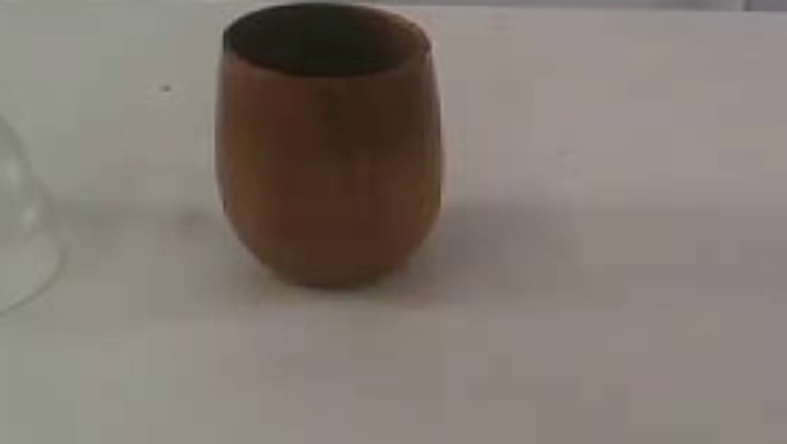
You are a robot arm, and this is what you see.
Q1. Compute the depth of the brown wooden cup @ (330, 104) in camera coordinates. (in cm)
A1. 44.4cm.

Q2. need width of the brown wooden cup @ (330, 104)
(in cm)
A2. 7.3cm.

